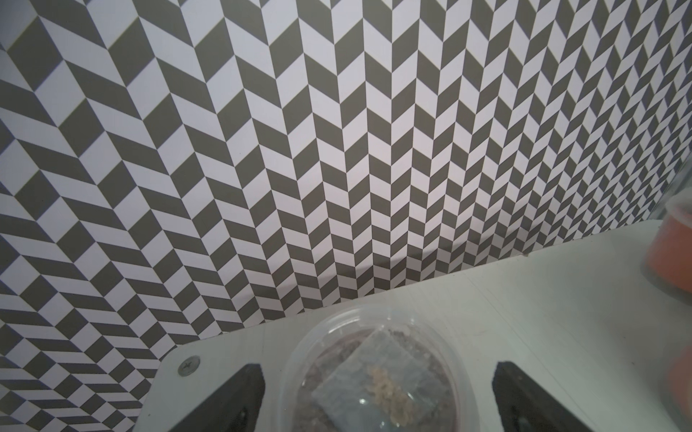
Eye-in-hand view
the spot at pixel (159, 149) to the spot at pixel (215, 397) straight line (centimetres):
22
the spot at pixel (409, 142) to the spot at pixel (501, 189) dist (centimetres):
18
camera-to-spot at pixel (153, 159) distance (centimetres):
21
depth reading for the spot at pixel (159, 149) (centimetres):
21
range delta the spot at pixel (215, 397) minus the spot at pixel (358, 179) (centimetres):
-21
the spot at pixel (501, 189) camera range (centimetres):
37
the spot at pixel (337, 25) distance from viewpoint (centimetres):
21
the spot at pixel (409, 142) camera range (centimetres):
28
